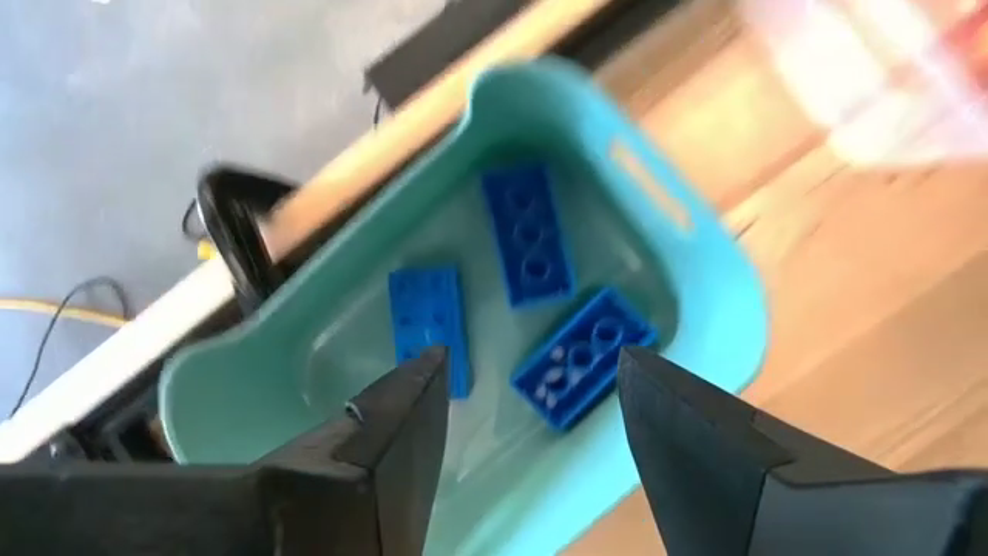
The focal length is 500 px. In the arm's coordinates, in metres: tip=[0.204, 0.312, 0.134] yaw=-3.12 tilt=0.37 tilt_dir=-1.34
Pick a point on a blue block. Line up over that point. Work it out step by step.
Blue block: pixel (564, 379)
Spot straight below the gripper: (542, 323)
Error right in the picture ≈ 0.009 m
Error up in the picture ≈ -0.025 m
Picture right, in the arm's axes = (cos(yaw), sin(yaw)) = (cos(-3.12), sin(-3.12)) = (-1.000, -0.022)
Picture up, in the arm's axes = (-sin(yaw), cos(yaw)) = (0.022, -1.000)
Move = error right × picture right + error up × picture up = 0.009 × (-1.000, -0.022) + (-0.025) × (0.022, -1.000) = (-0.010, 0.025) m
Target = tip + move = (0.204, 0.312) + (-0.010, 0.025) = (0.194, 0.337) m
Length of the move = √((-0.010)² + 0.025²) = 0.027 m
Lined up before the move (within 0.02 m)? 0.027 ≥ 0.02, so no
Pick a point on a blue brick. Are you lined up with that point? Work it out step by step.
Blue brick: pixel (536, 269)
Spot straight below the gripper: (542, 323)
Error right in the picture ≈ -0.002 m
Error up in the picture ≈ 0.026 m
Picture right, in the arm's axes = (cos(yaw), sin(yaw)) = (cos(-3.12), sin(-3.12)) = (-1.000, -0.022)
Picture up, in the arm's axes = (-sin(yaw), cos(yaw)) = (0.022, -1.000)
Move = error right × picture right + error up × picture up = -0.002 × (-1.000, -0.022) + 0.026 × (0.022, -1.000) = (0.003, -0.026) m
Target = tip + move = (0.204, 0.312) + (0.003, -0.026) = (0.207, 0.286) m
Length of the move = √(0.003² + (-0.026)²) = 0.026 m
Lined up (within 0.02 m)? 0.026 ≥ 0.02, so no
